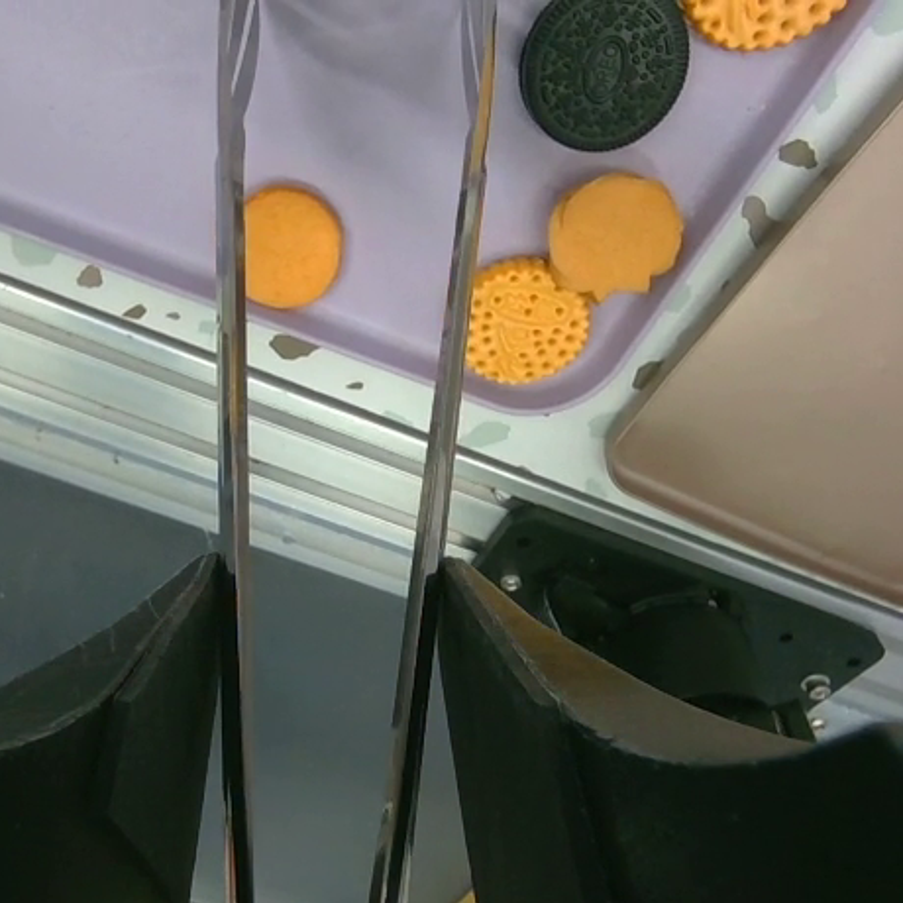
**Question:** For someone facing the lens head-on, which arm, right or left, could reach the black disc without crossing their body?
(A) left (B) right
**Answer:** (A) left

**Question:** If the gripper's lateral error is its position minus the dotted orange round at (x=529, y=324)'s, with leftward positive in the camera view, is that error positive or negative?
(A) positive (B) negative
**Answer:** (A) positive

